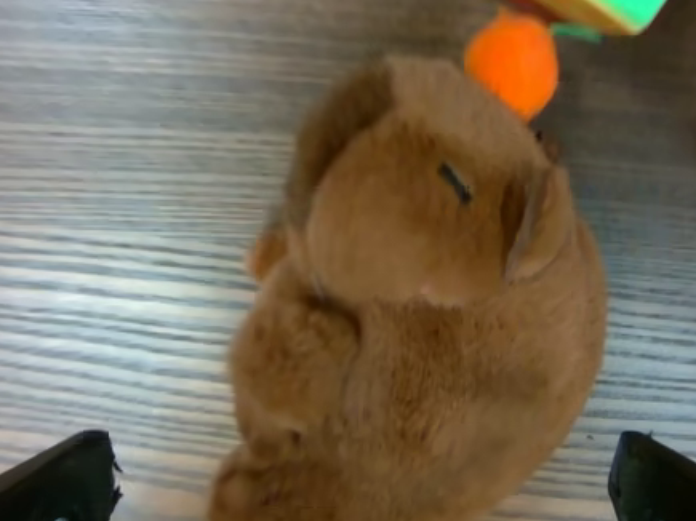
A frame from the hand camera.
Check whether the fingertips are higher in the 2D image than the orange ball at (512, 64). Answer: no
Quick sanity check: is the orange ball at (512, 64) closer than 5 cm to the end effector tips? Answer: no
